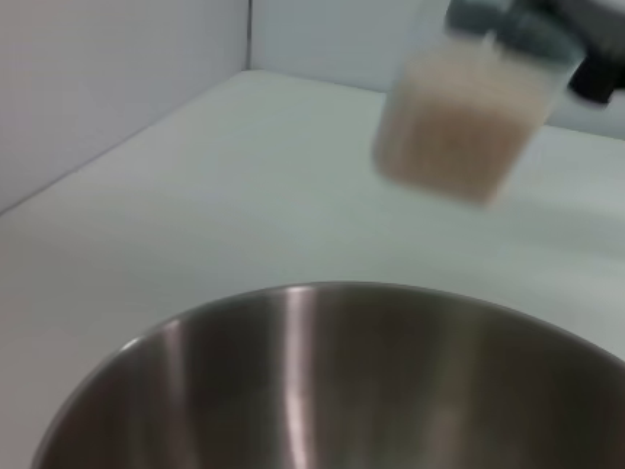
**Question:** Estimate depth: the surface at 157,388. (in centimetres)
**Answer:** 32.4 centimetres

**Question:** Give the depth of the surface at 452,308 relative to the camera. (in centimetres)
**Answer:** 36.5 centimetres

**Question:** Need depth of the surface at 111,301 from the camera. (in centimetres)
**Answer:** 49.9 centimetres

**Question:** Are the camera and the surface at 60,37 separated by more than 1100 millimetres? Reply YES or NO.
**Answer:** NO

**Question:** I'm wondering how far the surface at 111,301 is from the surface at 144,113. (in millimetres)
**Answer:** 254 millimetres

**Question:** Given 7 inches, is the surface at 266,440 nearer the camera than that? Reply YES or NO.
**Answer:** NO

